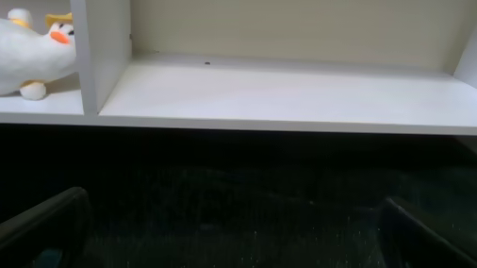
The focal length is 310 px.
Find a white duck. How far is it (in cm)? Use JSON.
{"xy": [4, 56], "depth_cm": 28.5}
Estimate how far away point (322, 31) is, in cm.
49.3
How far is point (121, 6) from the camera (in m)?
0.391
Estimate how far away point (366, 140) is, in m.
0.484
